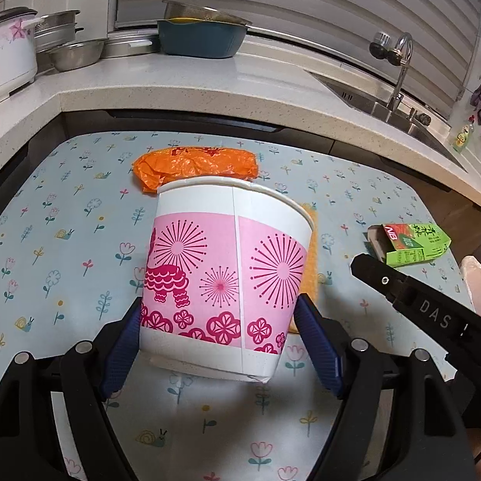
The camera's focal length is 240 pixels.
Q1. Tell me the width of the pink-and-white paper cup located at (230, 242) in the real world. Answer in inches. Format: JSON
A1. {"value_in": 2.9}

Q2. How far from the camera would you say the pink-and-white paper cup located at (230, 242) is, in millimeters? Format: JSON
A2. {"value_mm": 102}

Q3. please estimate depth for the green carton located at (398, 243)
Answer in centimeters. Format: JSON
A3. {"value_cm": 21.9}

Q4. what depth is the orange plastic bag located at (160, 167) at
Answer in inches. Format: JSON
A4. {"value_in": 9.3}

